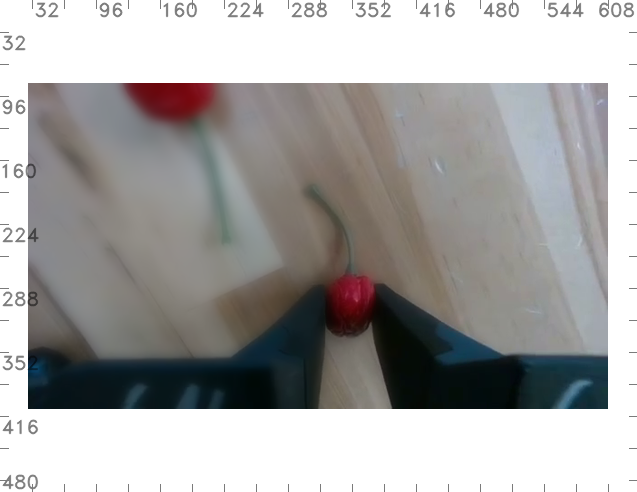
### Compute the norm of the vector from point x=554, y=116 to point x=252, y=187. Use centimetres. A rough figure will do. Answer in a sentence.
In the real scene, point x=554, y=116 and point x=252, y=187 are separated by 10 centimeters, point to point.

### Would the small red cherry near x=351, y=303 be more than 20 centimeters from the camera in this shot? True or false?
False

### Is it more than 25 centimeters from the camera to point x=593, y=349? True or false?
False

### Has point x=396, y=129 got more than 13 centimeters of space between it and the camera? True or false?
False

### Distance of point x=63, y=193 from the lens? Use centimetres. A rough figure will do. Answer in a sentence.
The z-distance from the camera to point x=63, y=193 is 10 centimeters.

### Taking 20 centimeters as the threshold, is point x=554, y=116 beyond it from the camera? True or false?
False

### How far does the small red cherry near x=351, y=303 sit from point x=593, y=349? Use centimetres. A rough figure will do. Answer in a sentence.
Taking depth into account, point x=593, y=349 and the small red cherry near x=351, y=303 are 9 centimeters apart.

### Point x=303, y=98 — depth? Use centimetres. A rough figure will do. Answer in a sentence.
By my estimate, point x=303, y=98 is 9 centimeters from the camera.

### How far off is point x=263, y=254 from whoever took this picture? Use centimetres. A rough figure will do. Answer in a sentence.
Along the camera's viewing axis, point x=263, y=254 is 10 centimeters out.

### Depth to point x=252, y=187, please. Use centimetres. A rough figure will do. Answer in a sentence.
The camera is separated from point x=252, y=187 by 10 centimeters.

